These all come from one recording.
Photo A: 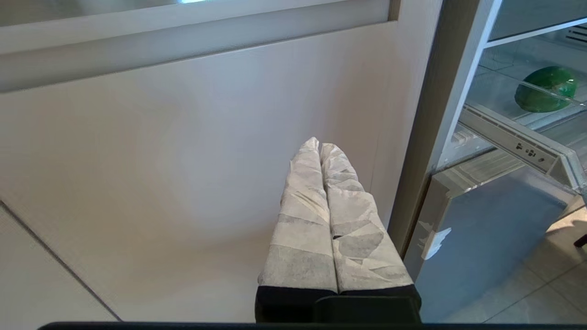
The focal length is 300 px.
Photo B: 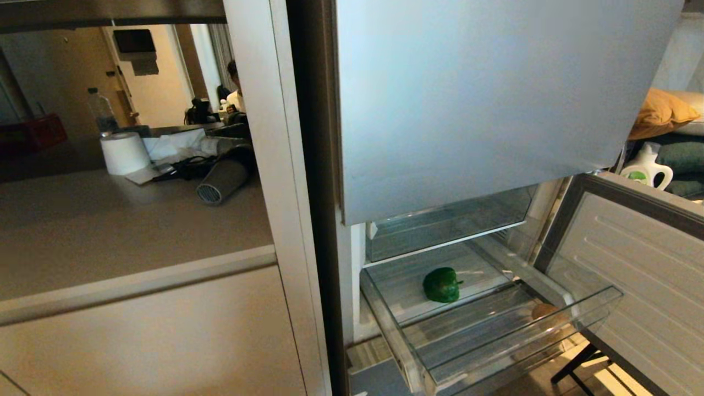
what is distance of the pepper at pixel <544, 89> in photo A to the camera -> around 53.8 centimeters
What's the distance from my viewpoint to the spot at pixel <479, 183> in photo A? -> around 53.0 centimeters
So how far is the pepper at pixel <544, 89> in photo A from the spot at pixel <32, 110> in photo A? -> around 75.2 centimeters
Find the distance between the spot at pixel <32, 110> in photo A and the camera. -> around 26.7 centimeters
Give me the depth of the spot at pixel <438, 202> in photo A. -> around 54.7 centimeters
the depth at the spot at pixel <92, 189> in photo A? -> around 32.9 centimeters
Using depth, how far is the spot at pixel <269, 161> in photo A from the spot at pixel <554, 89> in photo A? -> around 53.7 centimeters
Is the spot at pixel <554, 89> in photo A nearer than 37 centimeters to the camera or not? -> no
